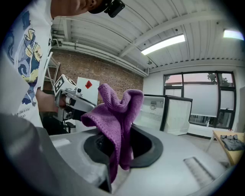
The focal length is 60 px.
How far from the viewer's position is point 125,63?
6.250ft

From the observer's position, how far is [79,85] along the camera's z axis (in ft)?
3.311

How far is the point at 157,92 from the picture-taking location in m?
2.470

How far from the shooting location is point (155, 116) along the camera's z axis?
71.2 cm

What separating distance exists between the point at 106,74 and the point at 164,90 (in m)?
2.564

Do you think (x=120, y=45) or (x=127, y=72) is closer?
(x=120, y=45)

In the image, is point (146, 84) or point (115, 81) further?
point (146, 84)

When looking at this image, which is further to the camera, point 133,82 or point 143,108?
point 133,82

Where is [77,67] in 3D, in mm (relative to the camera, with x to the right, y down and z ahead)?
(-1405, -861, 1350)

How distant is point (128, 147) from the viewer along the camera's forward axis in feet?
0.295

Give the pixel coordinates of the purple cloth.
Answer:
[116,111]

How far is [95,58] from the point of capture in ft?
5.284

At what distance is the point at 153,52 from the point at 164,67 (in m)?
0.953

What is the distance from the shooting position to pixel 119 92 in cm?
224.3

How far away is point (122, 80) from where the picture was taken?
91.00 inches

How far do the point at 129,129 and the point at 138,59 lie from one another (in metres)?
2.544

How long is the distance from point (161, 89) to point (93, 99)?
266.3 centimetres

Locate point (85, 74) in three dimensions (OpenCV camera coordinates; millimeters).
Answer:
(-1178, -680, 1523)
